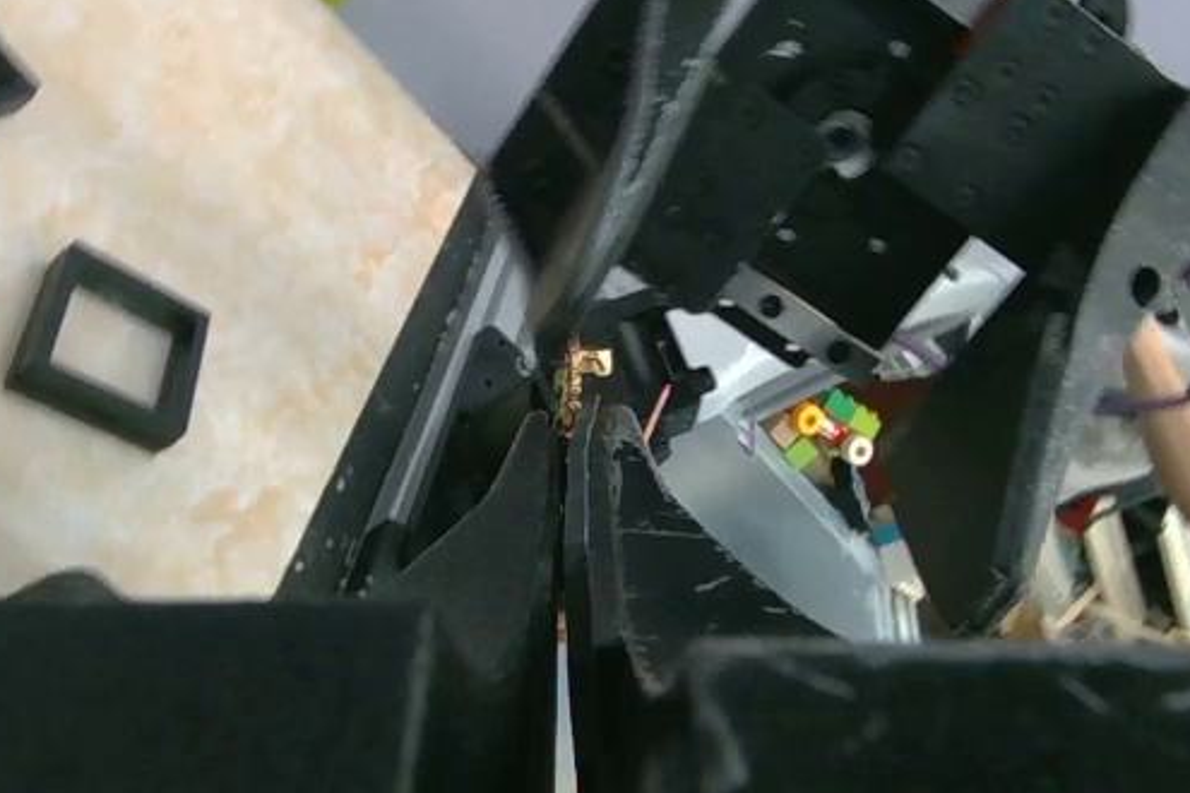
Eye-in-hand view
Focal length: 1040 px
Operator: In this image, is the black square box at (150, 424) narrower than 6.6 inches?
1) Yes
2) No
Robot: 1
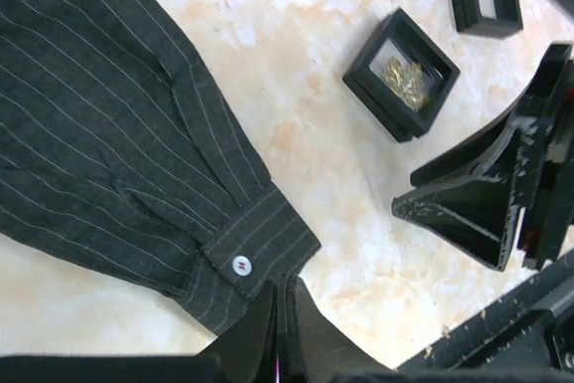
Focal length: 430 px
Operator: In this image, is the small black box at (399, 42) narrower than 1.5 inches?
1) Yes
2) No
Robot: 2
